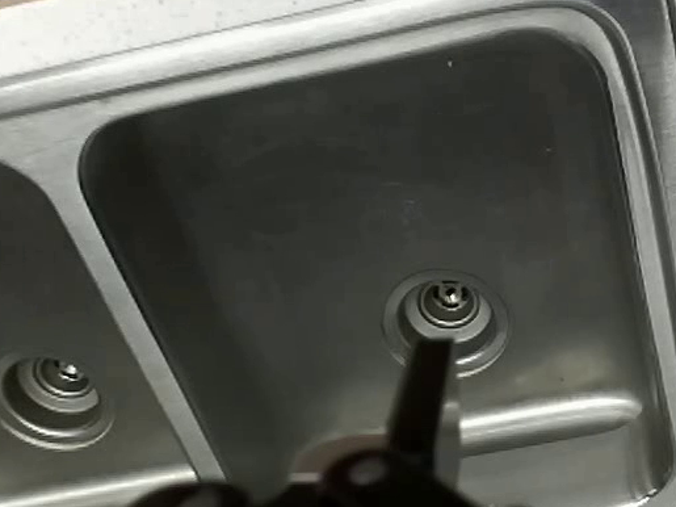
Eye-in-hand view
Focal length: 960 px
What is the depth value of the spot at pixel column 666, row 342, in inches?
That's 26.5 in.

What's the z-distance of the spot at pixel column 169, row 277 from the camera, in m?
Maybe 0.779 m.

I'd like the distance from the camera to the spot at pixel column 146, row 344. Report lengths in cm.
About 74.9 cm.

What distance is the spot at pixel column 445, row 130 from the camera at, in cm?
Around 75.6 cm.

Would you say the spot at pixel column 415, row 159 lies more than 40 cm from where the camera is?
yes

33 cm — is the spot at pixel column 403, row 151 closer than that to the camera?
no

